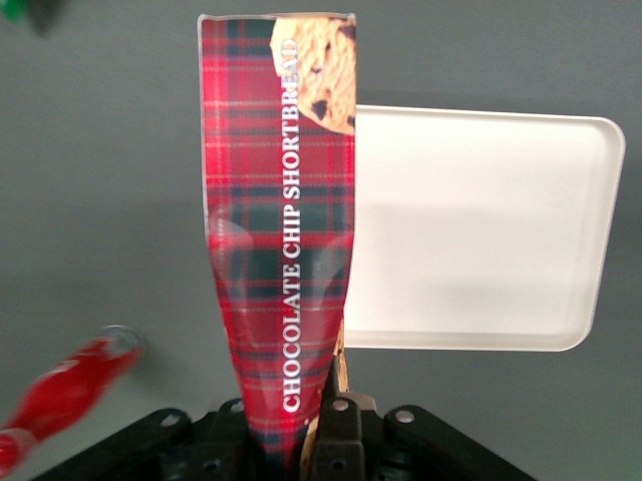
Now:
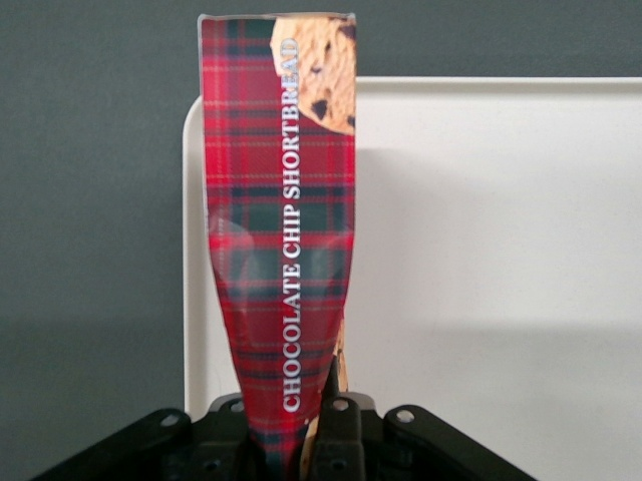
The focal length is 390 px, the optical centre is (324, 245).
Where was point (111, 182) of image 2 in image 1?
hidden
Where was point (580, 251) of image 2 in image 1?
[485, 205]
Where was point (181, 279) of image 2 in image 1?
hidden
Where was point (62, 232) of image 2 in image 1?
[202, 193]
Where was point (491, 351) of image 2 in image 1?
[437, 258]
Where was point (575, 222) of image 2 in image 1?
[484, 190]
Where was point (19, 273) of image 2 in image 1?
[177, 216]
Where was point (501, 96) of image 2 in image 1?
[448, 120]
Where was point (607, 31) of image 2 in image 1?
[505, 86]
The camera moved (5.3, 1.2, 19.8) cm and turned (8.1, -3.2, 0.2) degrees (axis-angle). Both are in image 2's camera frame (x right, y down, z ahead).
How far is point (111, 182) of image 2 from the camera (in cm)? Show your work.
In image 1: hidden, so can't triangulate
Depth ~ 23.9 cm
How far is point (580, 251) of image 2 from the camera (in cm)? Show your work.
In image 1: (485, 205)
Lens distortion: small
With the camera's turn undone = (485, 205) rotated by (-8.1, 3.2, -0.2) degrees = (510, 259)
Parallax in x = 510 - 580 = -70 px
Pixels from centre = 510 - 324 = 186 px
Depth = (focal length * move right - pixels from centre * move ahead) / parallax = (390 * 5.3 - 186 * 19.8) / (-70) = (2067 - 3682.8) / (-70) = -1615.8 / (-70) = 23.1 cm
